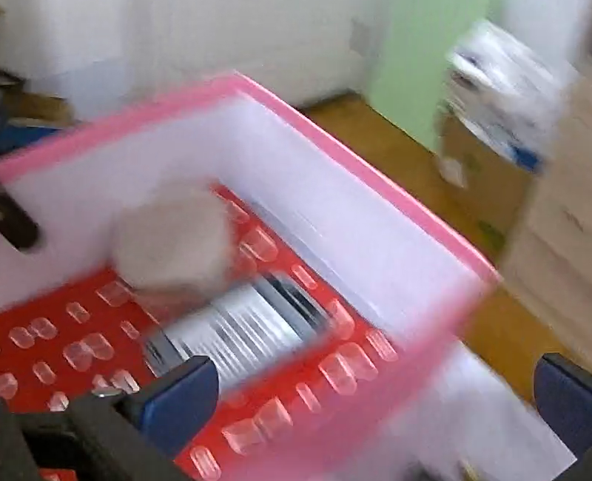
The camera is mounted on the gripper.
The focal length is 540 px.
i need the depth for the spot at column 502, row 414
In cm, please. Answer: 30.7cm
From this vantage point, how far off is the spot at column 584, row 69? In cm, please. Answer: 94.9cm
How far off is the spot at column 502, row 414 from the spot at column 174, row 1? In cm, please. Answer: 132.7cm
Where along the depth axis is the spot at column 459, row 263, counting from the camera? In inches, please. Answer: 10.2in
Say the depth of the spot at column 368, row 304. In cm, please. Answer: 33.2cm
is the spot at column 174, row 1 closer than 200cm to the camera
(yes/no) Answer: yes
